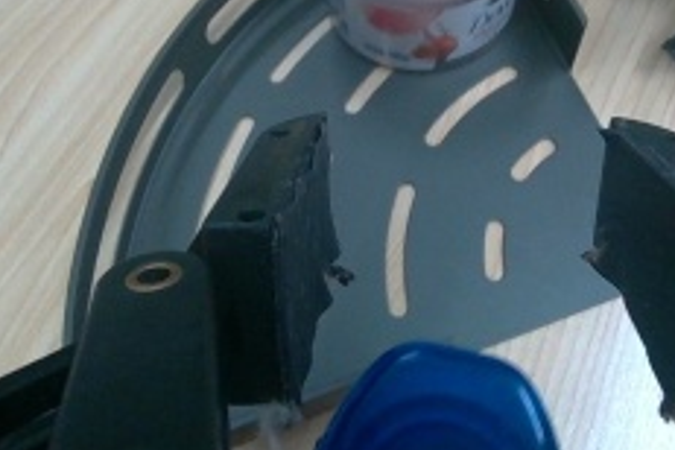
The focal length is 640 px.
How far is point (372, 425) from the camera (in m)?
0.085
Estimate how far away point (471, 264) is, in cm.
25.7
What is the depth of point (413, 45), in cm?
27.9
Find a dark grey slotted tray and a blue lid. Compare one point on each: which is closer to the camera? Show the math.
Dark grey slotted tray: at (471, 311), depth ≈ 24.9 cm
Blue lid: at (442, 425), depth ≈ 8.5 cm
Comparison: 8.5 < 24.9
Closer: blue lid
